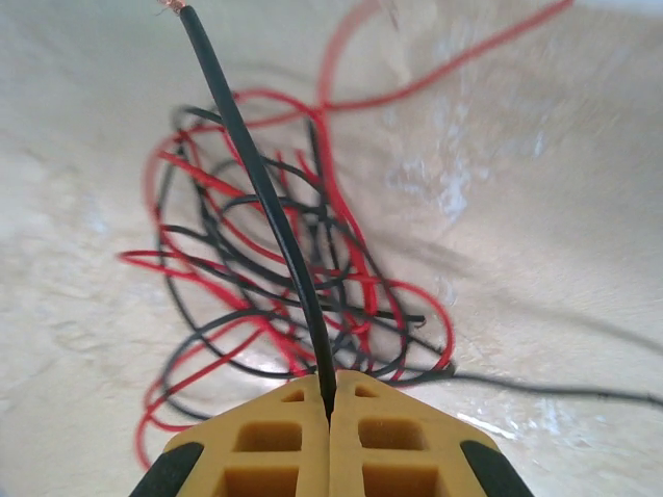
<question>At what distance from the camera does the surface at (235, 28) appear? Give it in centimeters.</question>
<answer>~23.2 cm.</answer>
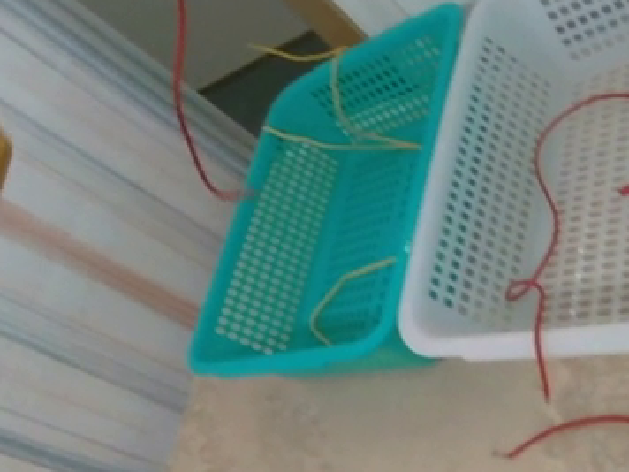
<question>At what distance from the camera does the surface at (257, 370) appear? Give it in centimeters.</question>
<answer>~57.7 cm.</answer>
